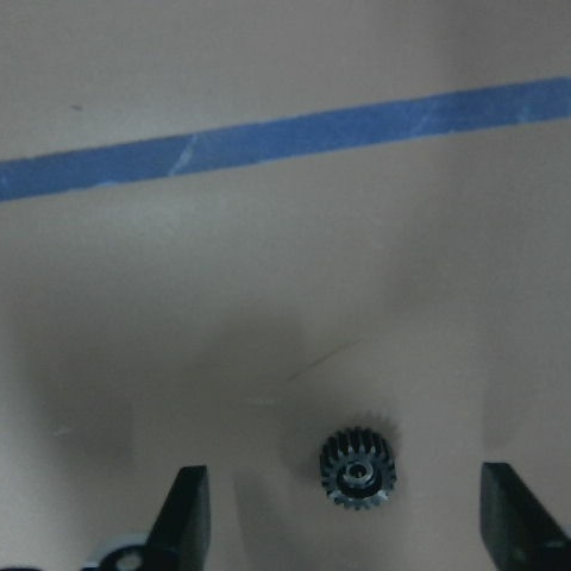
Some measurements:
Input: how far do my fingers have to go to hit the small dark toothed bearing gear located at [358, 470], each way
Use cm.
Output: right: 0.5, up: 0.3 and forward: 0.4
